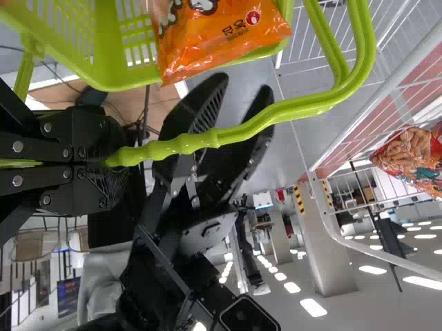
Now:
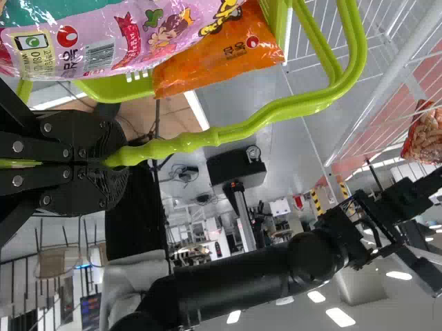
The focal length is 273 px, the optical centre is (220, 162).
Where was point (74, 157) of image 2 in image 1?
on the gripper
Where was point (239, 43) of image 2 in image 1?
moved
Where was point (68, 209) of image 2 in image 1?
on the gripper
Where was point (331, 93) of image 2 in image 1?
moved
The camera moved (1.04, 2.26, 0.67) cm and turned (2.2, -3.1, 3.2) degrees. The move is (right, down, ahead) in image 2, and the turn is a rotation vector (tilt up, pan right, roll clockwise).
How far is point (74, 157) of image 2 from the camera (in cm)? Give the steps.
Match in image 1: it moves with the camera, so can't triangulate
Depth by eye ≈ 15.3 cm
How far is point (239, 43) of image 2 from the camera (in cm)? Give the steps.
Match in image 1: it moved, so can't triangulate
Depth by eye ≈ 31.5 cm
